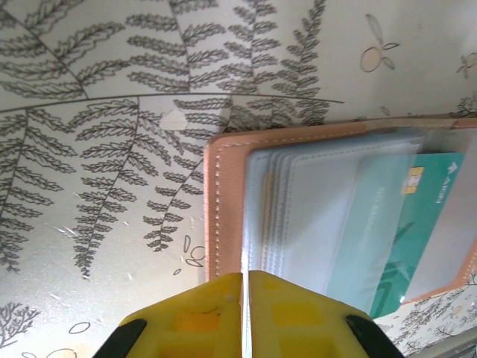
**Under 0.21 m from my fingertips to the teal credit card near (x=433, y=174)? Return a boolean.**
true

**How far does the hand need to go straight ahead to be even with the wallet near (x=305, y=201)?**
Estimated 0.015 m.

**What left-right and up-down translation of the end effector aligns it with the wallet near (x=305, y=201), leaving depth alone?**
Move 0.020 m right and 0.022 m up.

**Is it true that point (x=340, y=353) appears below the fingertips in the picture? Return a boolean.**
True.

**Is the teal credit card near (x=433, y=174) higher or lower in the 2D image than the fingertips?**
The teal credit card near (x=433, y=174) is higher in the 2D image.

